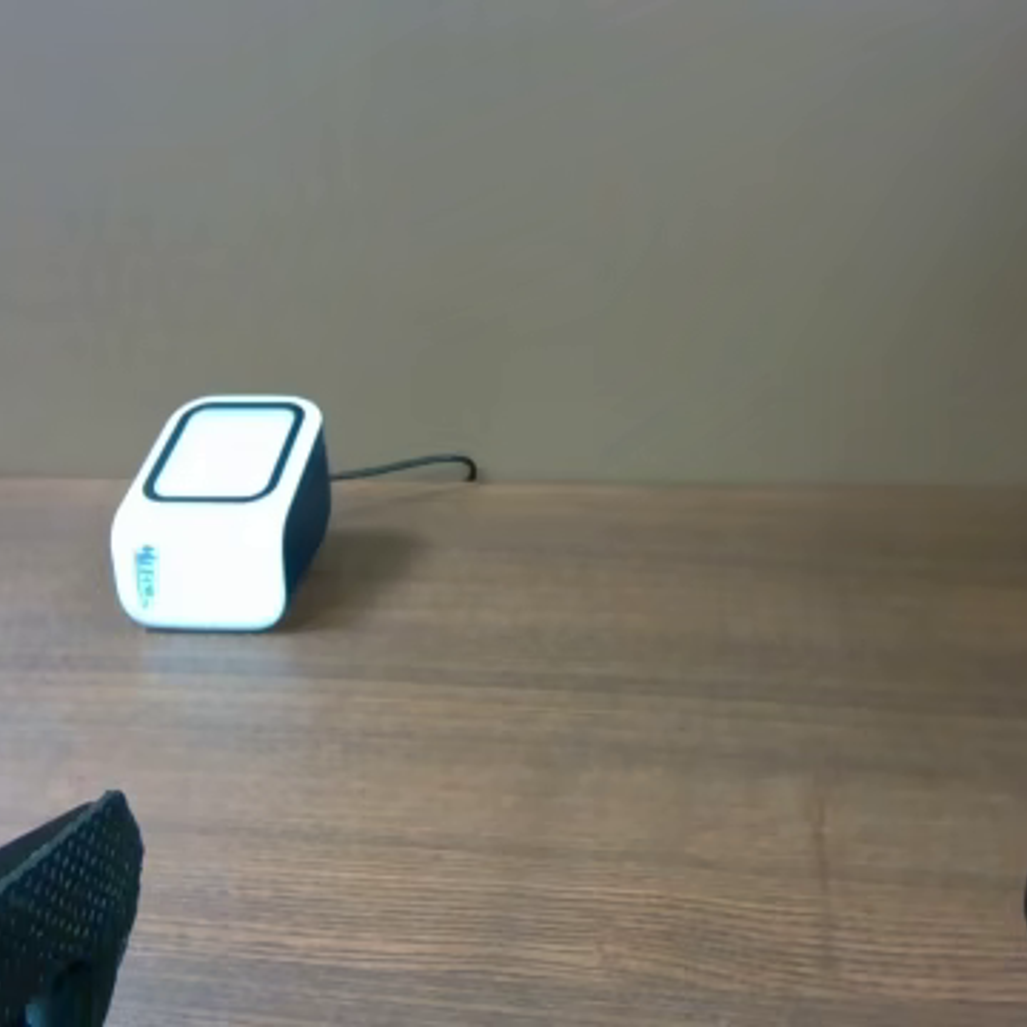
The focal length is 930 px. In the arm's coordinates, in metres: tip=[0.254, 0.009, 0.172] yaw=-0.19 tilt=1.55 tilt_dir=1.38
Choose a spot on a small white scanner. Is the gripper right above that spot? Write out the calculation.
Small white scanner: at (229, 500)
Going straight down, the gripper lands: below the picture
Error right in the picture ≈ -0.186 m
Error up in the picture ≈ 0.356 m
Picture right, in the arm's axes = (cos(yaw), sin(yaw)) = (cos(-0.19), sin(-0.19)) = (0.982, -0.189)
Picture up, in the arm's axes = (-sin(yaw), cos(yaw)) = (0.189, 0.982)
Move = error right × picture right + error up × picture up = -0.186 × (0.982, -0.189) + 0.356 × (0.189, 0.982) = (-0.115, 0.385) m
New position = tip + move = (0.254, 0.009) + (-0.115, 0.385) = (0.139, 0.394) m
Length of the move = √((-0.115)² + 0.385²) = 0.402 m
Lined up (within 0.02 m)? 0.402 ≥ 0.02, so no
